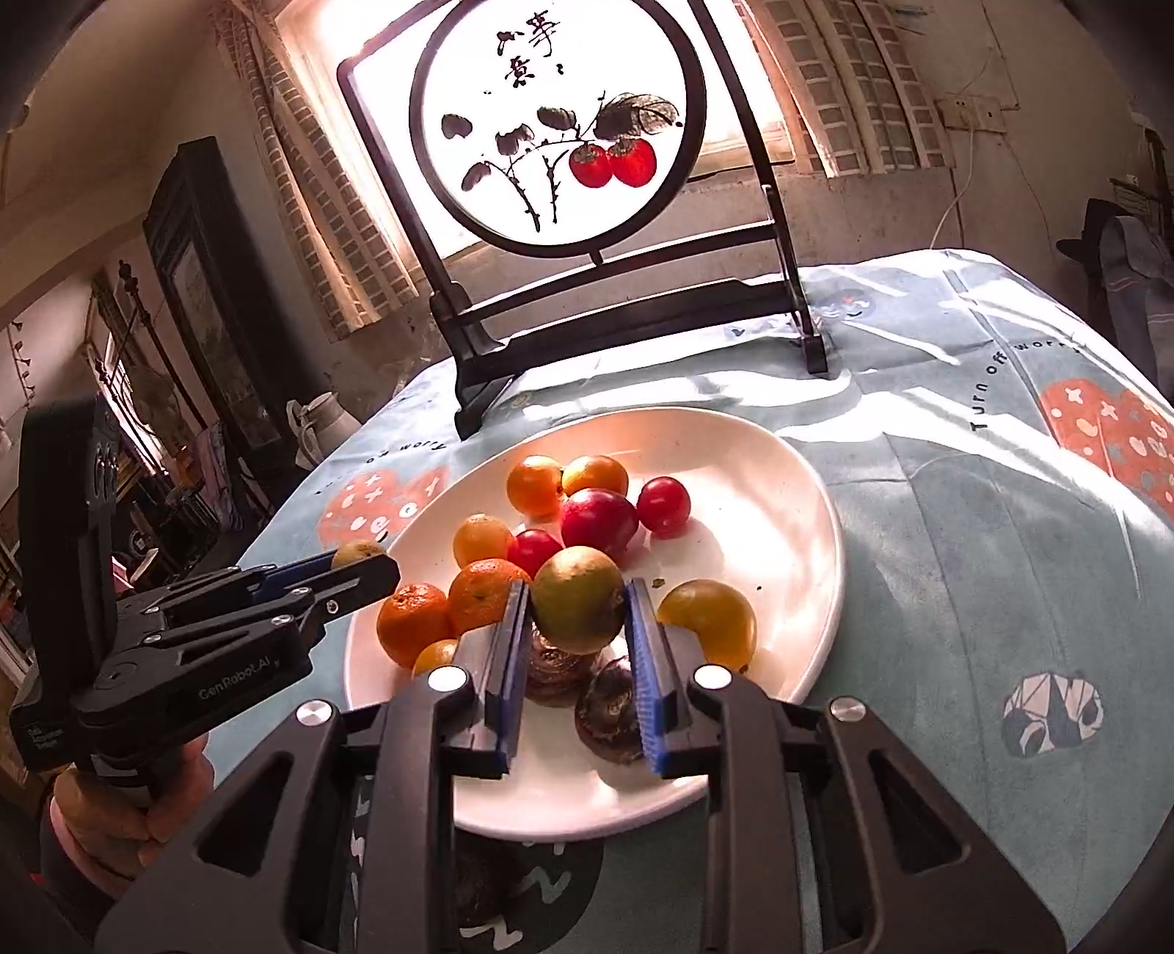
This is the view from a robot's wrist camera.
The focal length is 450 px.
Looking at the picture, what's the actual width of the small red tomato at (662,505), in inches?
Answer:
1.1 in
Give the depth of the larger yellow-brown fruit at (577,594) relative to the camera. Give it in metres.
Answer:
0.113 m
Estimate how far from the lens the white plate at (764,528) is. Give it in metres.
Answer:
0.209 m
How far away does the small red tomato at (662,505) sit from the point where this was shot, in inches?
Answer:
8.9 in
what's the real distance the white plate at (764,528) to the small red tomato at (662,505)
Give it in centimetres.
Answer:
5.3 cm
